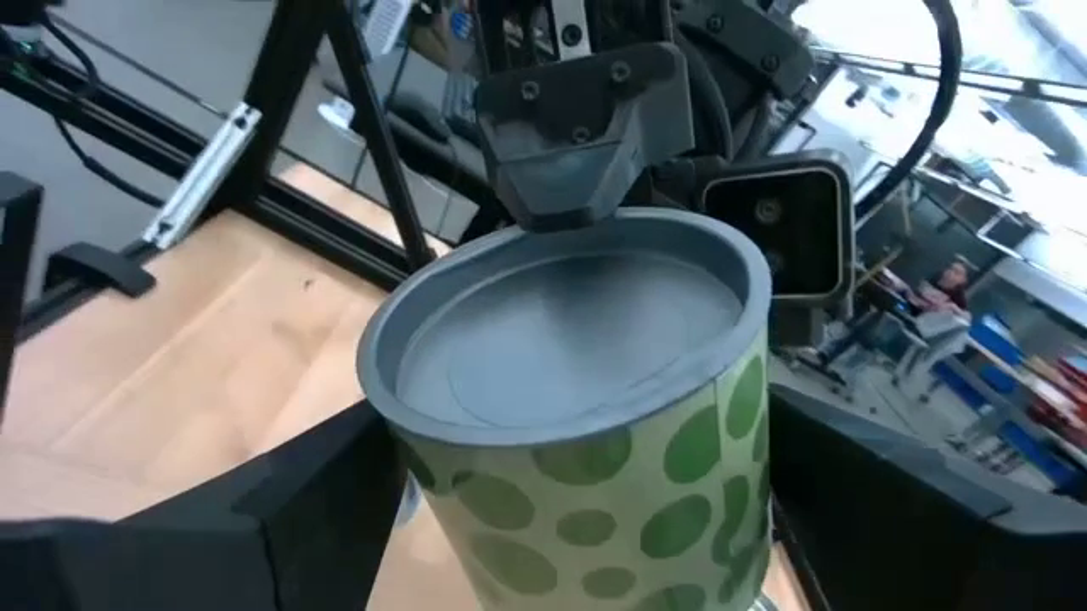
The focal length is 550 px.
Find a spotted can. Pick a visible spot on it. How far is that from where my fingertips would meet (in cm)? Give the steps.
Where the fingertips would meet: pixel (593, 402), depth ≈ 10.9 cm
Spotted can: pixel (576, 425), depth ≈ 6.6 cm
Ahead = object depth − fingertip depth = 6.6 − 10.9 = -4.3 cm
Right of the fingertips ≈ -0.6 cm
Down from the fingertips ≈ -0.4 cm
Distance = √(ahead² + right² + down²) = √((-4.3)² + (-0.6)² + (-0.4)²) = 4.4 cm
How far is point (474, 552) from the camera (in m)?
0.084
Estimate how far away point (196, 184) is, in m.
0.467
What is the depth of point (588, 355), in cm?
9.6
